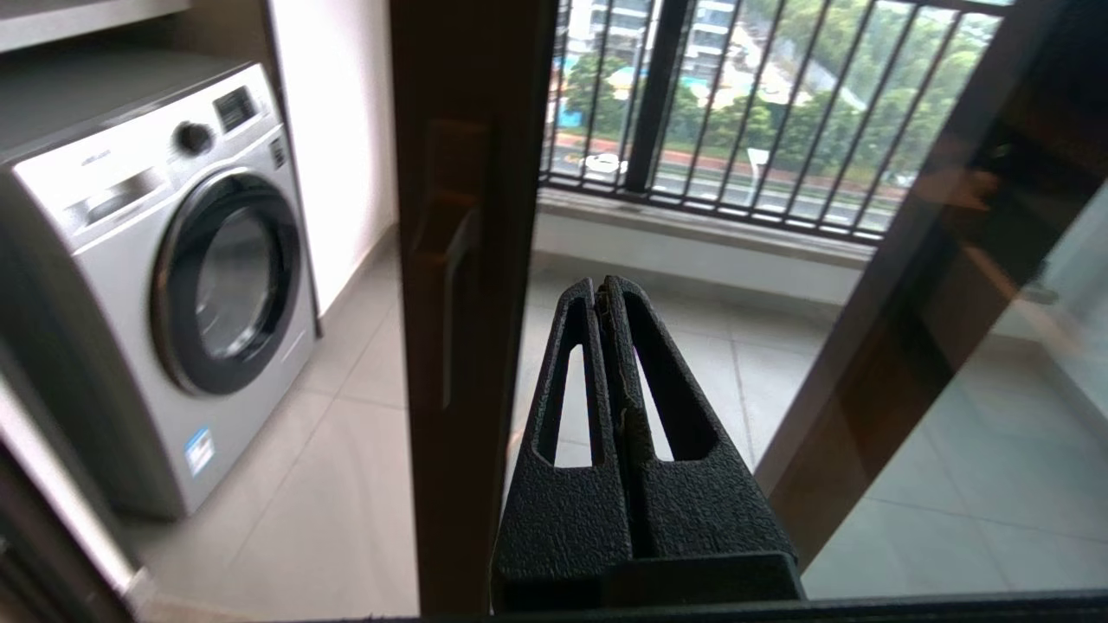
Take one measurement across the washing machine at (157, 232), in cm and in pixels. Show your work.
Actual size ~ 97.7 cm
Endpoints: (157, 51), (157, 516)
Size in the image = 516 - 51 = 465 px
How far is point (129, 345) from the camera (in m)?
0.931
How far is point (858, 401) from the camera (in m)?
0.422
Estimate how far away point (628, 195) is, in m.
2.075
